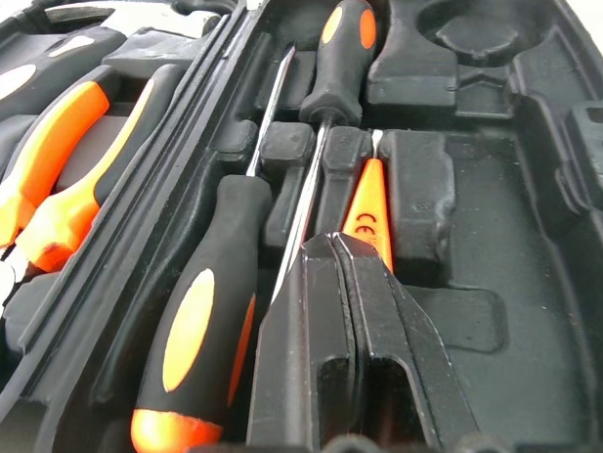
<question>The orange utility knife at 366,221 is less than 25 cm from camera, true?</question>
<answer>Yep.</answer>
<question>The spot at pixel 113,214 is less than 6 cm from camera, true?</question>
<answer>Nope.</answer>
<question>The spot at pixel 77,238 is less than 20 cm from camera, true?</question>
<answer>Yep.</answer>
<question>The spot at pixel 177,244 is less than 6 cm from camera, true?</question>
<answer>Nope.</answer>
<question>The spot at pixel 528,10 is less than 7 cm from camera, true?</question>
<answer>Nope.</answer>
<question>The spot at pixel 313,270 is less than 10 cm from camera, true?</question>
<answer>Yep.</answer>
